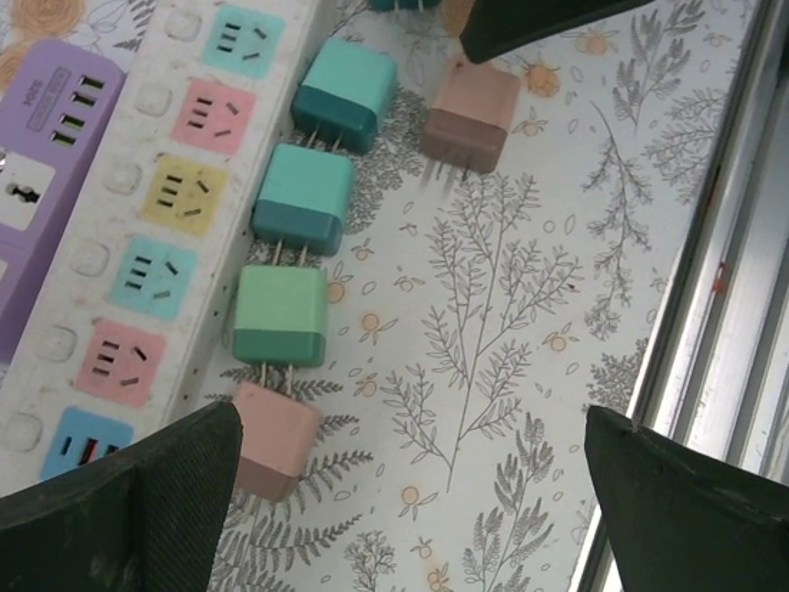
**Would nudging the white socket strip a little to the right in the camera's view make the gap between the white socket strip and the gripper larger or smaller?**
smaller

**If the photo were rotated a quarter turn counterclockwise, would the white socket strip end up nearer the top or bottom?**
bottom

